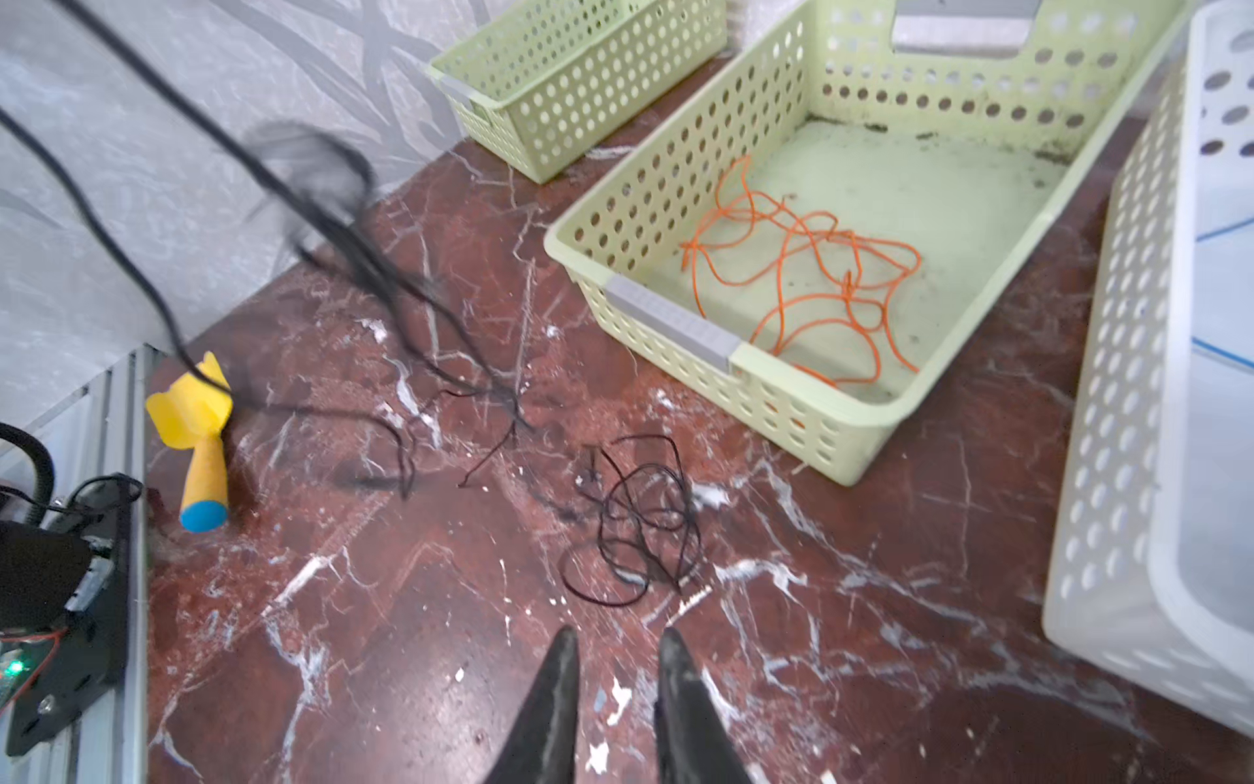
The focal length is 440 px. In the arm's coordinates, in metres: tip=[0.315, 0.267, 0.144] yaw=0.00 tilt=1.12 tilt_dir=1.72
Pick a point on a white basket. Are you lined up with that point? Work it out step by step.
White basket: pixel (1130, 613)
Spot straight below the gripper: (695, 694)
Offset right in the image ≈ 0.136 m
Offset up in the image ≈ 0.011 m
Image right, in the arm's axes = (cos(yaw), sin(yaw)) = (cos(0.00), sin(0.00)) = (1.000, 0.000)
Image up, in the arm's axes = (-sin(yaw), cos(yaw)) = (0.000, 1.000)
Move = offset right × image right + offset up × image up = 0.136 × (1.000, 0.000) + 0.011 × (0.000, 1.000) = (0.136, 0.011) m
Target = tip + move = (0.315, 0.267) + (0.136, 0.011) = (0.451, 0.278) m
Length of the move = √(0.136² + 0.011²) = 0.136 m
Lined up (within 0.02 m)? 0.136 ≥ 0.02, so no
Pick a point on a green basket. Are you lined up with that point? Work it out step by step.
Green basket: pixel (559, 72)
Spot straight below the gripper: (695, 694)
Offset right in the image ≈ -0.055 m
Offset up in the image ≈ 0.444 m
Image right, in the arm's axes = (cos(yaw), sin(yaw)) = (cos(0.00), sin(0.00)) = (1.000, 0.000)
Image up, in the arm's axes = (-sin(yaw), cos(yaw)) = (0.000, 1.000)
Move = offset right × image right + offset up × image up = -0.055 × (1.000, 0.000) + 0.444 × (0.000, 1.000) = (-0.055, 0.444) m
Target = tip + move = (0.315, 0.267) + (-0.055, 0.444) = (0.260, 0.711) m
Length of the move = √((-0.055)² + 0.444²) = 0.447 m
Lined up (within 0.02 m)? 0.447 ≥ 0.02, so no
